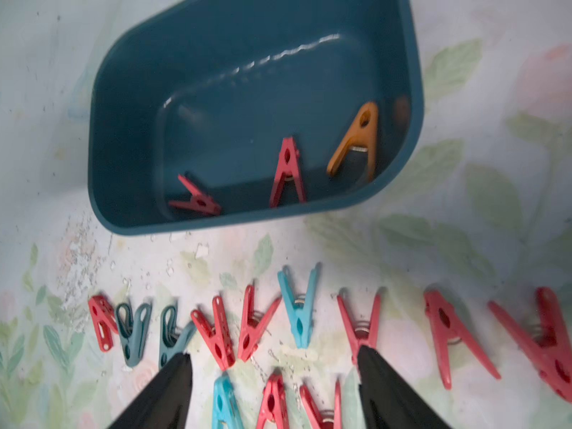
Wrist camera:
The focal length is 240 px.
between the orange clothespin at pixel column 361, row 134 and the light blue clothespin at pixel column 299, row 310, the one farther from the fingertips is the orange clothespin.
In this shot, the vertical image direction of the red clothespin at pixel column 550, row 353 with respect to the orange clothespin at pixel column 361, row 134 is down.
To reach the red clothespin at pixel column 550, row 353, the orange clothespin at pixel column 361, row 134 would have to move horizontally in the image, toward the right.
